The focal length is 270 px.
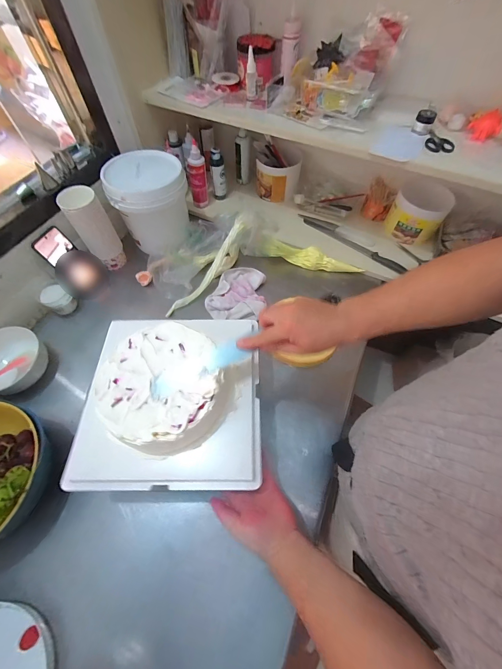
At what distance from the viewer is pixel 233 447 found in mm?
400

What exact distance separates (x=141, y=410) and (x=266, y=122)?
0.694 m

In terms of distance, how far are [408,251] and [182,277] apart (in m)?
0.665

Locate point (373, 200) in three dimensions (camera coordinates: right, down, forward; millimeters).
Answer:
(384, -419, 833)

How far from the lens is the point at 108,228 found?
0.697m

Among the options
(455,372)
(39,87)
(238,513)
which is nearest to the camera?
(455,372)

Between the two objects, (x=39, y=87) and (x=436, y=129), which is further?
(x=39, y=87)

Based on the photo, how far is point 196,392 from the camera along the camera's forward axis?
375mm

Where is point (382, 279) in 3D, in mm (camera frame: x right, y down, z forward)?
(373, -157, 755)

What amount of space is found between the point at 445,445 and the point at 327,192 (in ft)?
2.890

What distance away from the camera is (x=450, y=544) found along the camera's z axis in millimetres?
187

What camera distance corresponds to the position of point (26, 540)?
46.7 cm

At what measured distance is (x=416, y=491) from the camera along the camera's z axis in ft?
0.767

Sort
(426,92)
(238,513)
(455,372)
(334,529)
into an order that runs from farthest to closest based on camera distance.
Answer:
(426,92) → (334,529) → (238,513) → (455,372)

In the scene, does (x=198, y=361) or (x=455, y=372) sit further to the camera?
(x=198, y=361)

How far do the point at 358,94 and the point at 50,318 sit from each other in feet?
2.998

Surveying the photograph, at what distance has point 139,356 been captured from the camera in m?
0.410

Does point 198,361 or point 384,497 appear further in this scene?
point 198,361

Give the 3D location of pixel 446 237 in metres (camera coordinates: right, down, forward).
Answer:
(0.576, -0.286, 0.785)

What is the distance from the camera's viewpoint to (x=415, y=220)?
738 millimetres

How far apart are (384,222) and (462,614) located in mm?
892

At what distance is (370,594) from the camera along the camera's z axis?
0.303m

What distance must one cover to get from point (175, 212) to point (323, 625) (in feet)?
2.765
